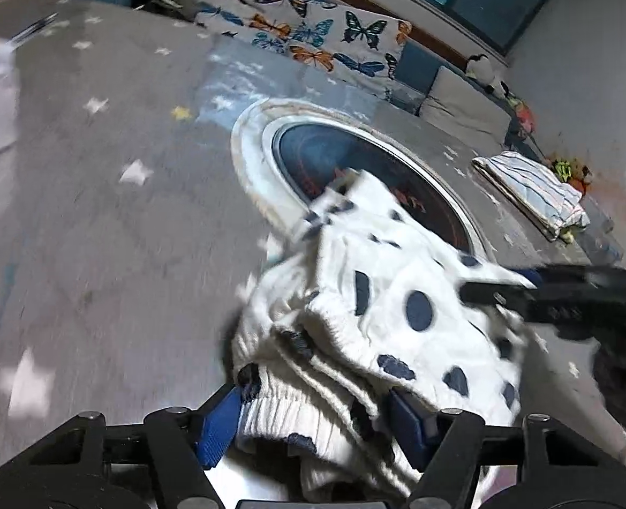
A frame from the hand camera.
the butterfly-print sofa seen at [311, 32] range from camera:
173 cm
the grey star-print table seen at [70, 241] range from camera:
18 cm
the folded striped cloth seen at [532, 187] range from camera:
64 cm
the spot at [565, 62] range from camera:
216 cm
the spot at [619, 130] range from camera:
174 cm
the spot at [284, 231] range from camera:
27 cm
